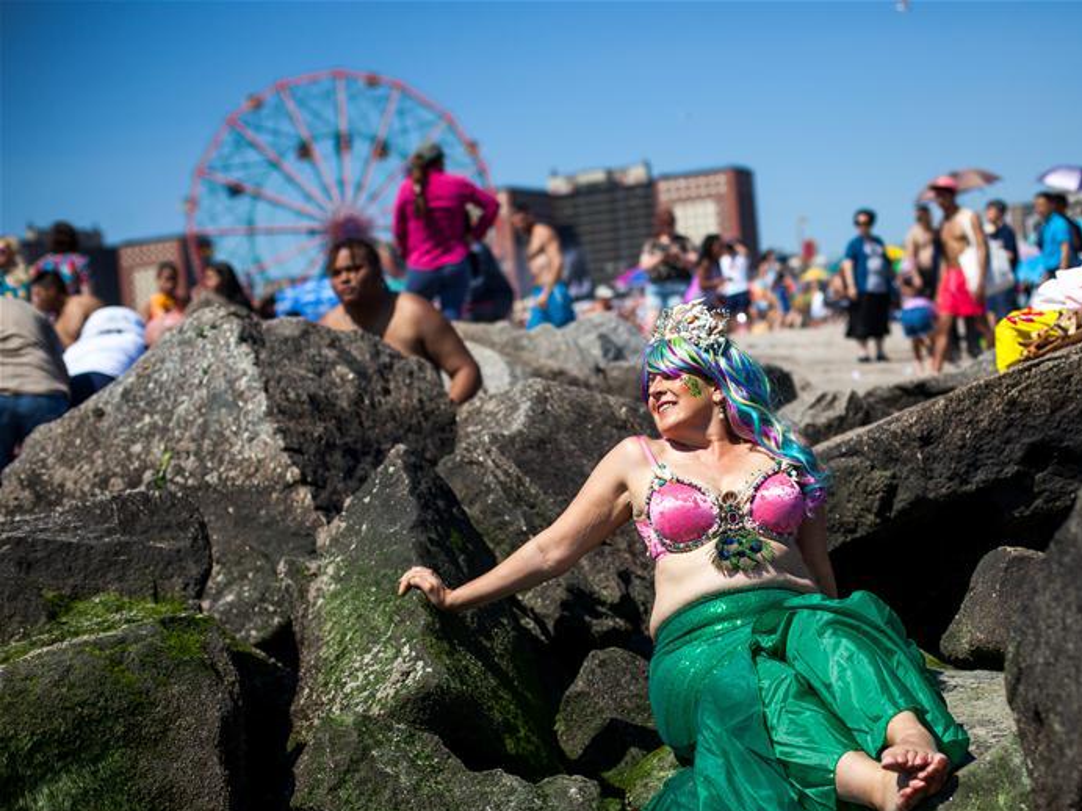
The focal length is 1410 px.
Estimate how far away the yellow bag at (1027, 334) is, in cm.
570.3
